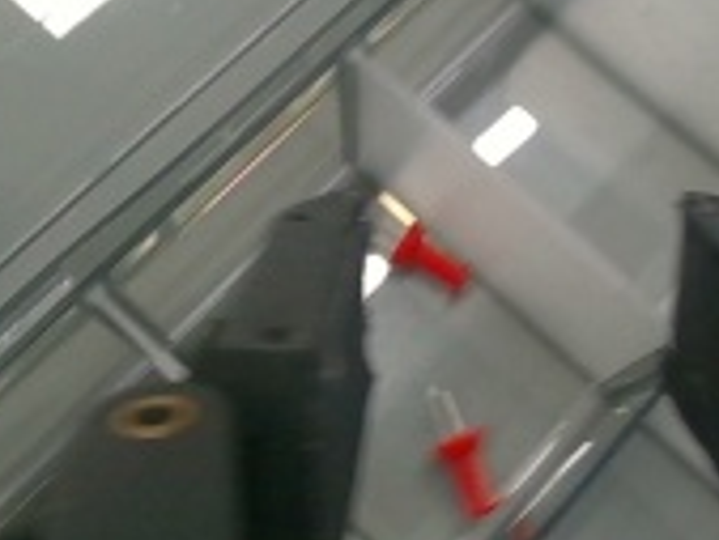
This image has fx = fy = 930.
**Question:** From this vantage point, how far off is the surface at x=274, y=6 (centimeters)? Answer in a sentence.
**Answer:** The z-distance from the camera to the surface at x=274, y=6 is 17.9 centimeters.

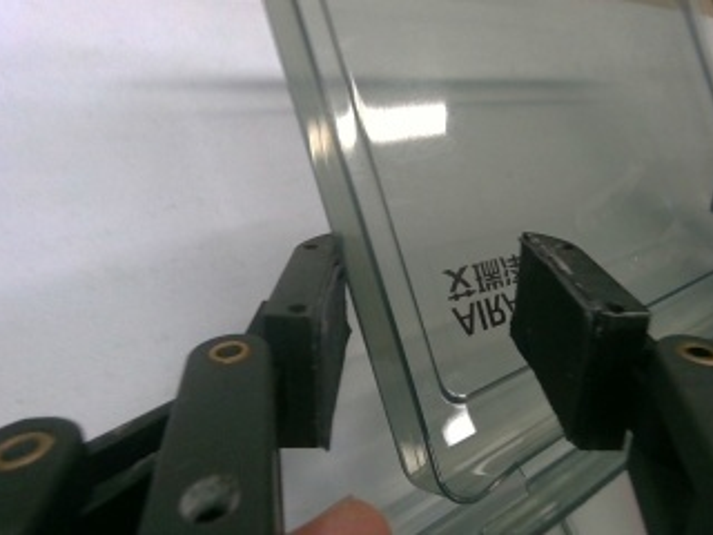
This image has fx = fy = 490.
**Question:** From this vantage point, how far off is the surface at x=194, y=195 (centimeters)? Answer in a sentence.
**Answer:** The z-distance from the camera to the surface at x=194, y=195 is 12.8 centimeters.

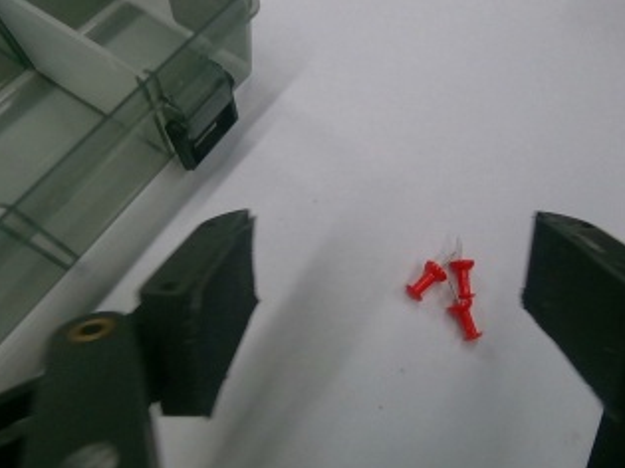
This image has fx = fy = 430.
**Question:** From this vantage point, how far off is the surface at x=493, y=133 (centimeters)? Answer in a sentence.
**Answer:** The z-distance from the camera to the surface at x=493, y=133 is 17.9 centimeters.

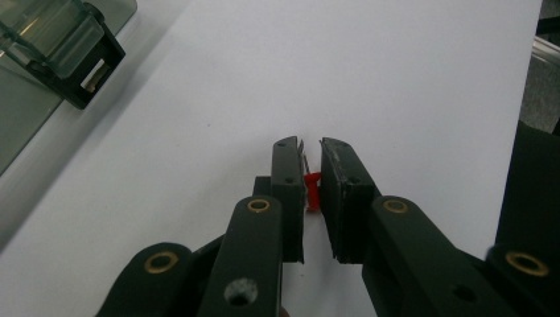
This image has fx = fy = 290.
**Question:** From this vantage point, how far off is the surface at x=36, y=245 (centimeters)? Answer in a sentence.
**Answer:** The z-distance from the camera to the surface at x=36, y=245 is 9.4 centimeters.

